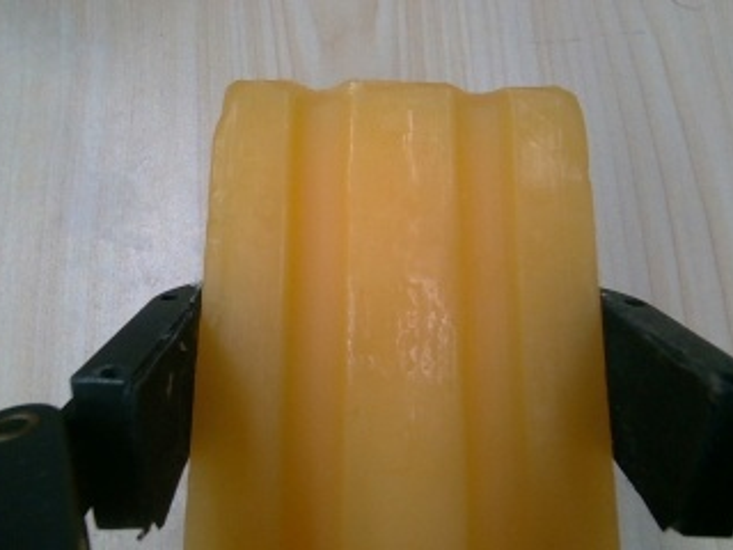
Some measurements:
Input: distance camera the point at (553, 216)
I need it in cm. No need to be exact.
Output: 8
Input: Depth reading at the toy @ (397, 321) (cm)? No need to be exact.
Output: 8
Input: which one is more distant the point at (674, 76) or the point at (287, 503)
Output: point at (674, 76)
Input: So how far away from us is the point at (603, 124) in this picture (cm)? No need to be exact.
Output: 19
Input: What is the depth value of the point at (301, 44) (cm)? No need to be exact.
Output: 19
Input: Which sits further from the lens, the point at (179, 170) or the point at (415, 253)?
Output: point at (179, 170)
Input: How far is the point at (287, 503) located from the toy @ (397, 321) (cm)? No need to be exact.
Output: 3
